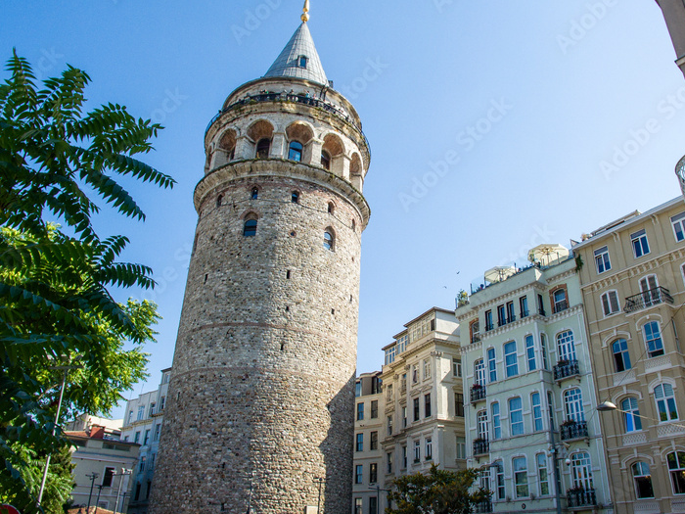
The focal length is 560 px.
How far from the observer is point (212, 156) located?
3309 cm

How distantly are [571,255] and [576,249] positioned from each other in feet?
3.11

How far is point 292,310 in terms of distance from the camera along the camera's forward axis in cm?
2727

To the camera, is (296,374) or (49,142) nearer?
(49,142)

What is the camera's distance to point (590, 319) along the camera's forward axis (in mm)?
24381

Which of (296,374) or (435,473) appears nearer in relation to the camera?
(435,473)

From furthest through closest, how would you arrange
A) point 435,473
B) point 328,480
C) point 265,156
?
point 265,156 → point 328,480 → point 435,473

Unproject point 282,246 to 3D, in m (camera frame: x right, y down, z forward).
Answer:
(-2.95, -0.53, 28.41)

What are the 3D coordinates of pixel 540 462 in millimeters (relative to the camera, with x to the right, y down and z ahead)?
(8567, 8883, 23753)

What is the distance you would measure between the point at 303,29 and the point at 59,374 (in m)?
29.2

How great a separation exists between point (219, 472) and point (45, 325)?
18723mm

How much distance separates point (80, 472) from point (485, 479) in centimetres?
3303

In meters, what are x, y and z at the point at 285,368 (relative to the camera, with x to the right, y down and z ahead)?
(-2.58, 5.10, 26.09)

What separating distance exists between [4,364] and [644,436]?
71.0ft

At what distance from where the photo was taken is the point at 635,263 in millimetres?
23504

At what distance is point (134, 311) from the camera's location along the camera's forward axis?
24.4m

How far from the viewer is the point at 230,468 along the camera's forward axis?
23849 millimetres

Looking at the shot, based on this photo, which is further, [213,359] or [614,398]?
[213,359]

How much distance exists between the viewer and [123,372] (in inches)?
932

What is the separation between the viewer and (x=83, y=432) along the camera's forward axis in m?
51.5

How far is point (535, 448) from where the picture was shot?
24.1 metres

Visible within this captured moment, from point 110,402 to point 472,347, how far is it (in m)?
17.5

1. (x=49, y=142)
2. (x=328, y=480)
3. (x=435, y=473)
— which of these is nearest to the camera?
(x=49, y=142)
